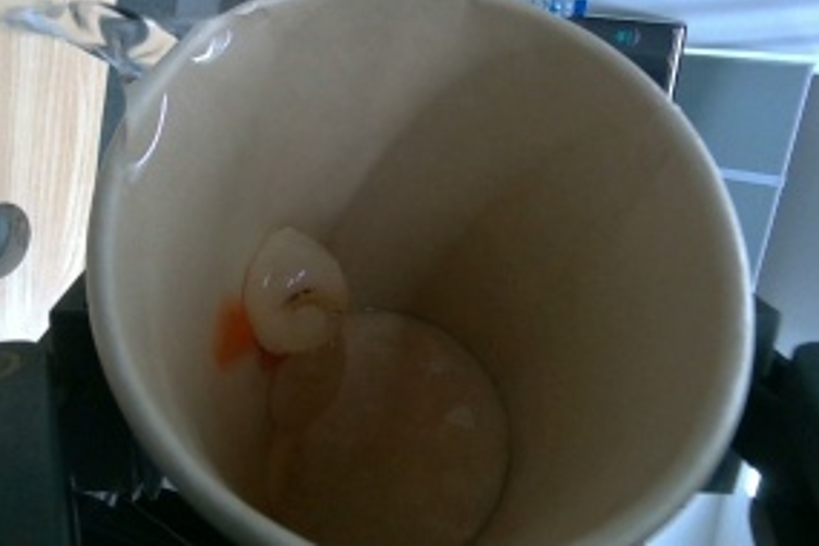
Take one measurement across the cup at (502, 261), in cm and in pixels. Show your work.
Real size ≈ 7.5 cm
Endpoints: (90, 261), (742, 261)
Size in pixels = 742 - 90 = 652 px
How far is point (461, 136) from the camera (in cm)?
11.4
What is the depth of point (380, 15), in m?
0.096
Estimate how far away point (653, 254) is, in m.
0.086
